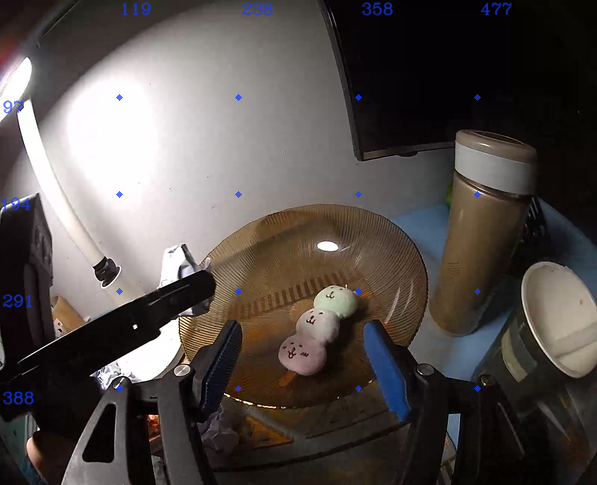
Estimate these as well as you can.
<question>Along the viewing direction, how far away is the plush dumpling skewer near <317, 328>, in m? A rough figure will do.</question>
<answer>0.23 m</answer>
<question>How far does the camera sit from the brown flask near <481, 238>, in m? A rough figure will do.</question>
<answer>0.13 m</answer>
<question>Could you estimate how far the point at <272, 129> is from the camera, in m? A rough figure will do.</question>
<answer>0.26 m</answer>
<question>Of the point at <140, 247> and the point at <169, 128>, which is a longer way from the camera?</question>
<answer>the point at <140, 247></answer>
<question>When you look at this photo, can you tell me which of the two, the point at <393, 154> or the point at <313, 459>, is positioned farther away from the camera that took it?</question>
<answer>the point at <393, 154></answer>
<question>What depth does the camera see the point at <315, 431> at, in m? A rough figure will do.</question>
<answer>0.18 m</answer>
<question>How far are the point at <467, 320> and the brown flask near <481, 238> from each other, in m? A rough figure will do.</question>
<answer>0.10 m</answer>
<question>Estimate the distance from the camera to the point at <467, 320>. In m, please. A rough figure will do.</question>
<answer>0.19 m</answer>
